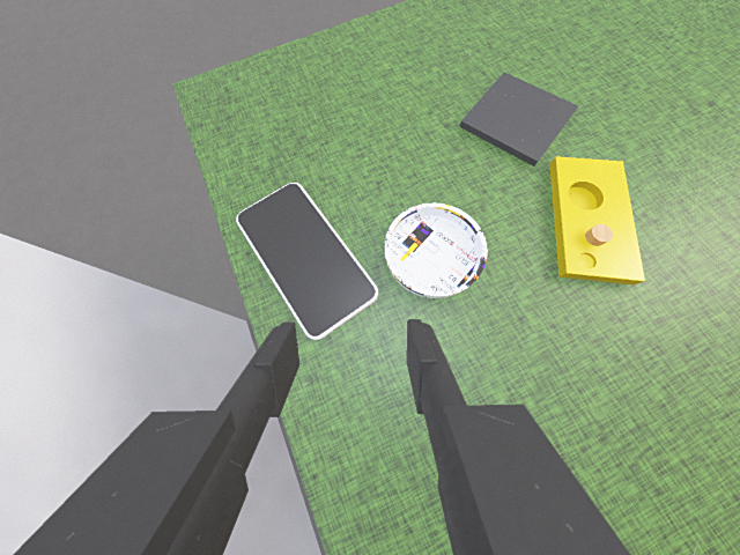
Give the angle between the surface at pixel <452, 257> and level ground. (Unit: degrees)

0

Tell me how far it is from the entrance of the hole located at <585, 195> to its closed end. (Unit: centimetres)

0.8

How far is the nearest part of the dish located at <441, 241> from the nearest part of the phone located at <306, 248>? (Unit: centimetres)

1.7

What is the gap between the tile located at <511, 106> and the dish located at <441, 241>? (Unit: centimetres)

9.7

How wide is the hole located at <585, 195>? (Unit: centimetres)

3.0

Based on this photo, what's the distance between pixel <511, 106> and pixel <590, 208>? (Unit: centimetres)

13.2

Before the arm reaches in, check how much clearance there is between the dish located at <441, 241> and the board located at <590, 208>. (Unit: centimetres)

6.7

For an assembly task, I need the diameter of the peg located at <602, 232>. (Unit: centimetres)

1.6

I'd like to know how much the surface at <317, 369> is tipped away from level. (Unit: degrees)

0

